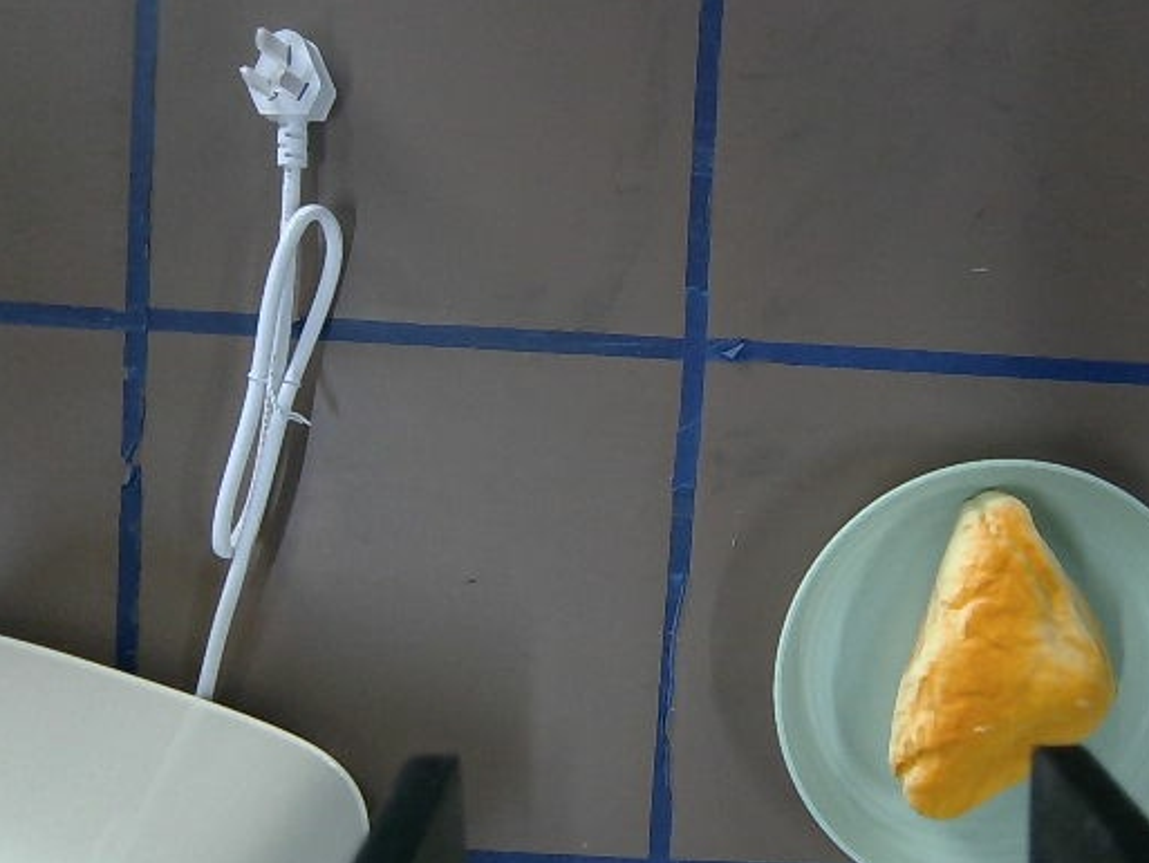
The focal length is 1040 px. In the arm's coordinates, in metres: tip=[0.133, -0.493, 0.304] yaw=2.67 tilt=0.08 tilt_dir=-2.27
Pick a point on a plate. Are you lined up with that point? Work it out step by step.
Plate: pixel (861, 606)
Going straight down, the gripper lands at: (681, 529)
Gap right in the image ≈ 0.079 m
Gap up in the image ≈ -0.035 m
Image right, in the arm's axes = (cos(yaw), sin(yaw)) = (cos(2.67), sin(2.67)) = (-0.891, 0.454)
Image up, in the arm's axes = (-sin(yaw), cos(yaw)) = (-0.454, -0.891)
Move = gap right · image right + gap up · image up = 0.079 · (-0.891, 0.454) + (-0.035) · (-0.454, -0.891) = (-0.054, 0.067) m
Target = tip + move = (0.133, -0.493) + (-0.054, 0.067) = (0.079, -0.426) m
Length of the move = √((-0.054)² + 0.067²) = 0.086 m
Lined up (within 0.02 m)? 0.086 ≥ 0.02, so no
